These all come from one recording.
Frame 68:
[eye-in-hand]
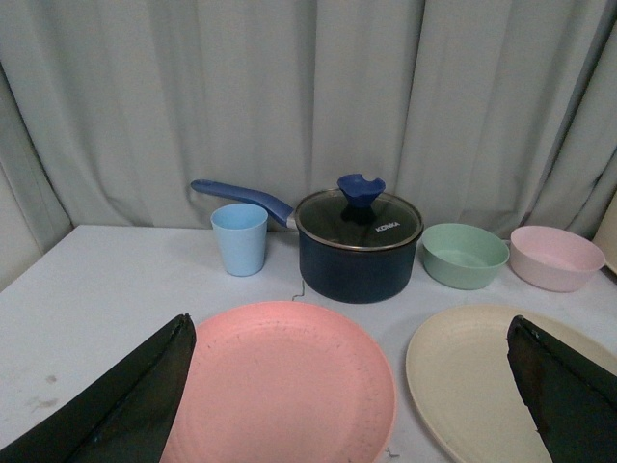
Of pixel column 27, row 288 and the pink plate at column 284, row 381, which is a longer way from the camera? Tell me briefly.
Probably pixel column 27, row 288.
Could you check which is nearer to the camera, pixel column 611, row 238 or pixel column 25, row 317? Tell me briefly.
Closer: pixel column 25, row 317
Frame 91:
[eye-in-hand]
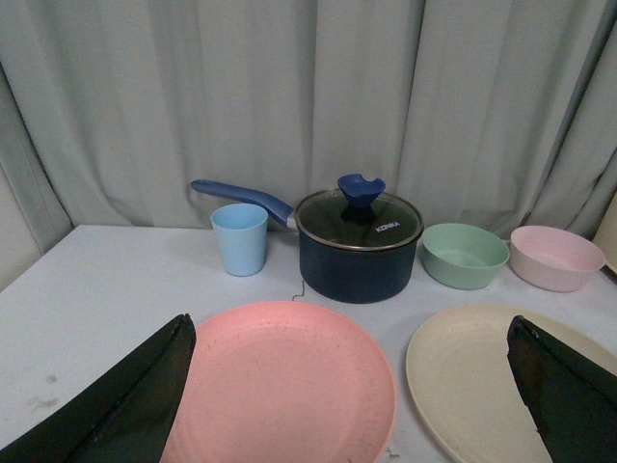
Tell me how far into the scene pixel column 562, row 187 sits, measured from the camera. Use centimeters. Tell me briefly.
The depth is 57cm.
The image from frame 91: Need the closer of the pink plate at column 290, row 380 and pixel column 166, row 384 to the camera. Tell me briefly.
Pixel column 166, row 384 is nearer the lens.
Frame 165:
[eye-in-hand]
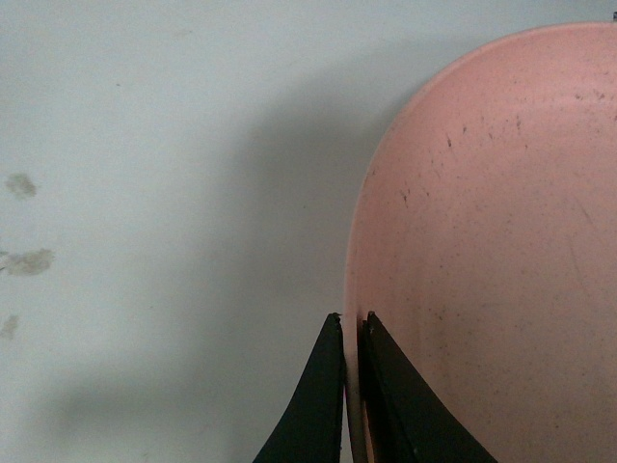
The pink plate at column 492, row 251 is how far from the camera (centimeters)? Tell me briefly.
13cm.
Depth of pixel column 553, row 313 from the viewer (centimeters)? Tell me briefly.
It's about 12cm away.
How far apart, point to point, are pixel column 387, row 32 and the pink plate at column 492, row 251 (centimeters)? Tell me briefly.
I get 11cm.
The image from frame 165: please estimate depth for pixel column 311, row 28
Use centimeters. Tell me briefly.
That's 17cm.
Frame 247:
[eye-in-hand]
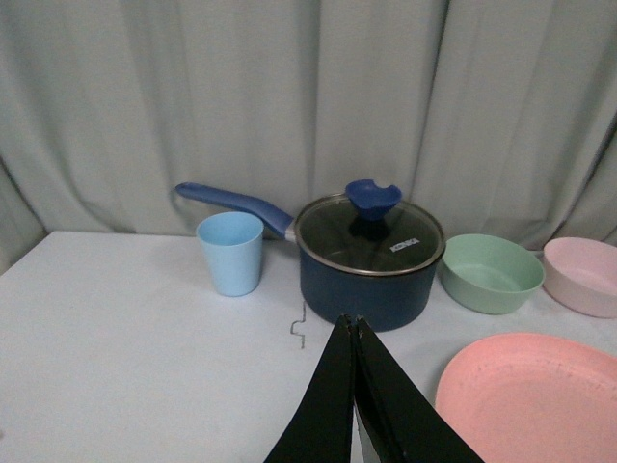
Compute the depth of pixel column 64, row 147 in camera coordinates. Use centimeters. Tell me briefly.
I'd say 49cm.
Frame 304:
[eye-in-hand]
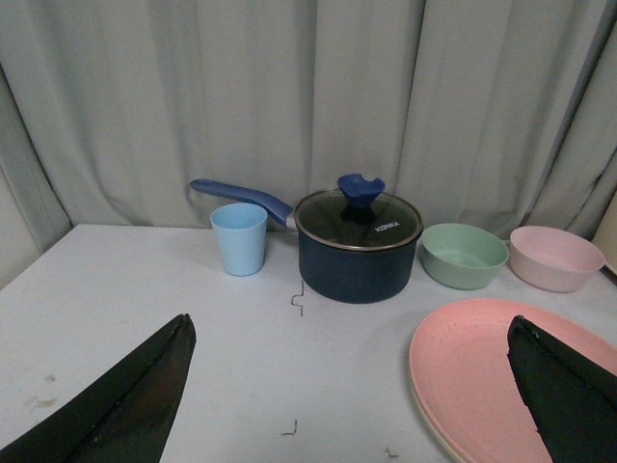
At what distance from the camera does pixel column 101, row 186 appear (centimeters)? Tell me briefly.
Approximately 61cm.
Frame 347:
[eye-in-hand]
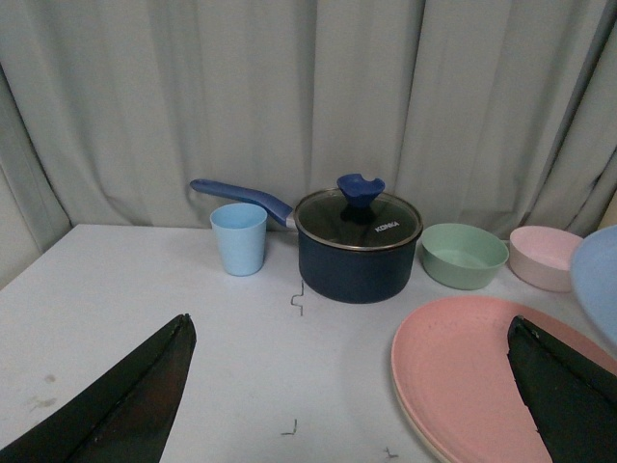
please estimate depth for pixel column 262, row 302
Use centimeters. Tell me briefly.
Depth: 50cm.
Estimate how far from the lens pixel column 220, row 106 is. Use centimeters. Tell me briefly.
52cm.
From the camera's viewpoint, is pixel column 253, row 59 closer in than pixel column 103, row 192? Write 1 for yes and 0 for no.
1
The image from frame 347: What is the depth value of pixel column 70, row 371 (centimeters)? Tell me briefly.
About 41cm from the camera.
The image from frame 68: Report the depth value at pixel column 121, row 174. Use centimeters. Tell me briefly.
The camera is 59cm from pixel column 121, row 174.
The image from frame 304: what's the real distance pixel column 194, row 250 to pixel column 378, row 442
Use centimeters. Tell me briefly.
Approximately 39cm.
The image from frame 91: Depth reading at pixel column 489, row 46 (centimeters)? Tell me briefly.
Somewhere near 46cm.
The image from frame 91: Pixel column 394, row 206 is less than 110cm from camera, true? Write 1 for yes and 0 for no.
1
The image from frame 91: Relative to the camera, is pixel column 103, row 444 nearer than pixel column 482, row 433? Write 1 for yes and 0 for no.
1
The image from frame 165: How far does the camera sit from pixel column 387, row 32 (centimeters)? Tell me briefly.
Estimated at 17cm.
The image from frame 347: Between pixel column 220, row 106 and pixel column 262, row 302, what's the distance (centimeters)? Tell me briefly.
Close to 27cm.
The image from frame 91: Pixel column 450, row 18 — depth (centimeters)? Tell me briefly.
44cm, roughly.
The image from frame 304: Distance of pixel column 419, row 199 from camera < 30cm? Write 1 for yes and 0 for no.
0
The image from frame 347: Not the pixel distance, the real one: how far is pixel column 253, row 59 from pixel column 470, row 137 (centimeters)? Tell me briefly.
I get 31cm.
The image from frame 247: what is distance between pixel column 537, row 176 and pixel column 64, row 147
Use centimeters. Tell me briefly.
approx 61cm
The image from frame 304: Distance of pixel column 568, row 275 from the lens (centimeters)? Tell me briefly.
Roughly 51cm.
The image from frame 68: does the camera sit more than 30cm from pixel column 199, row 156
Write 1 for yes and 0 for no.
1
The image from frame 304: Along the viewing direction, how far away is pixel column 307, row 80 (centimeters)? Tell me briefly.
Depth: 50cm.
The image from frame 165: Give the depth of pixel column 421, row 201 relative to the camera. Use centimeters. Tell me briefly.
13cm from the camera.
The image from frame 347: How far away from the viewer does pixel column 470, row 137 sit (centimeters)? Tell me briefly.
Roughly 53cm.
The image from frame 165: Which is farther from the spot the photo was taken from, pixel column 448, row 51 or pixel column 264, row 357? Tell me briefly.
Pixel column 448, row 51 lies farther out.
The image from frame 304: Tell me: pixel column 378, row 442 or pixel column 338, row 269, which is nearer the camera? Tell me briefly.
pixel column 378, row 442
